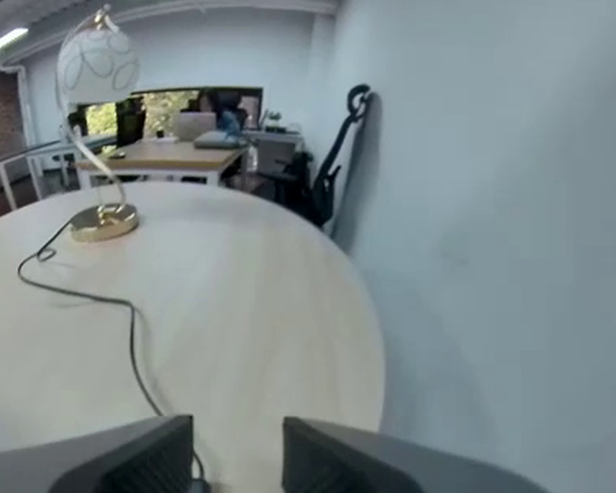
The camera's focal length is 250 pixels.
the spot at pixel (326, 89) depth (from camera) - 2878 millimeters
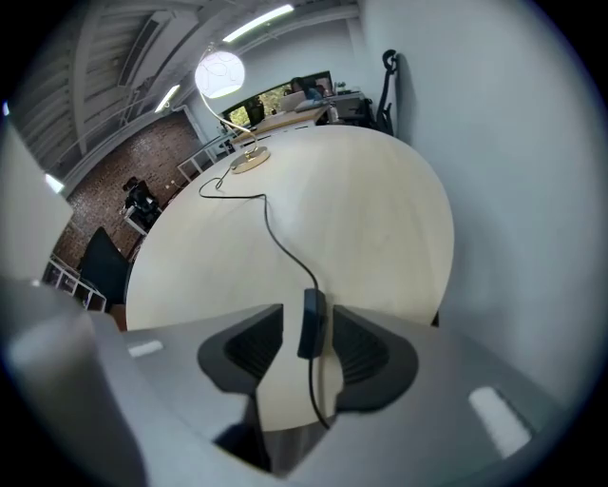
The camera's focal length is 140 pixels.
the spot at pixel (352, 137) depth (from camera) - 382 millimeters
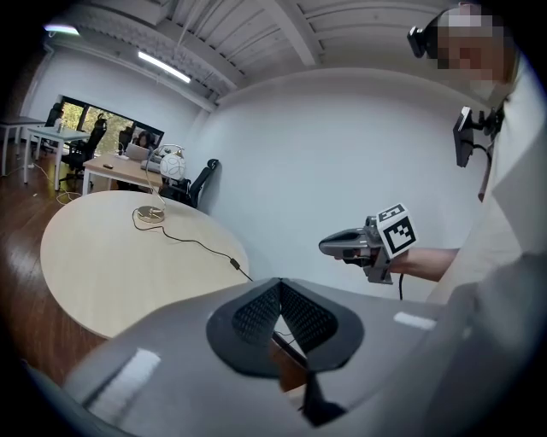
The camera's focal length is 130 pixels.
the spot at pixel (291, 113) depth (from camera) - 1168 millimeters
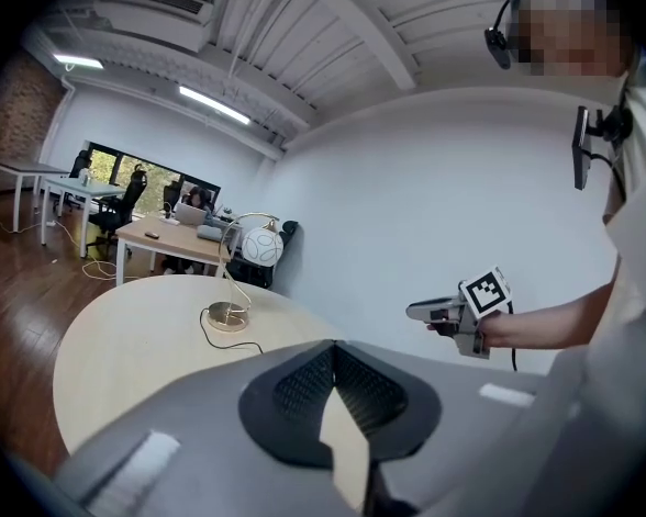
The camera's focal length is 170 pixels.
the lamp near (262, 246) depth (from camera) - 475 millimeters
